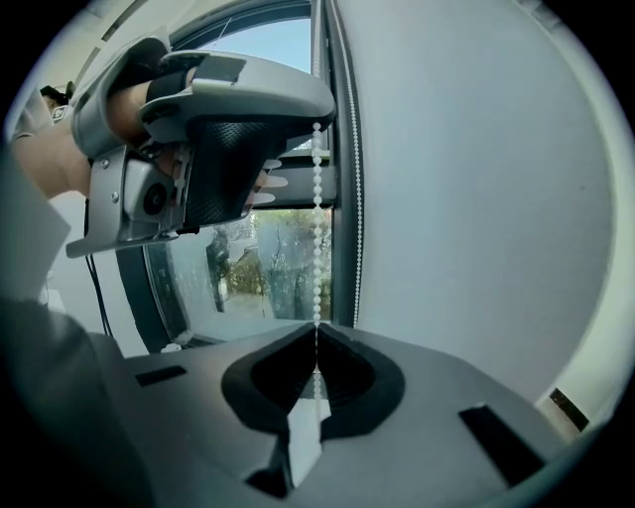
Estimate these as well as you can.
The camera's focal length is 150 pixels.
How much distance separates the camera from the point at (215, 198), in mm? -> around 85mm
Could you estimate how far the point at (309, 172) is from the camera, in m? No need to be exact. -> around 0.25m
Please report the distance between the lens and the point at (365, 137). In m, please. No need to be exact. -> around 0.19m
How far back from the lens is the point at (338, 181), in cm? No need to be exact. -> around 25cm
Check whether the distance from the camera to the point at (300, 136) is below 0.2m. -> yes
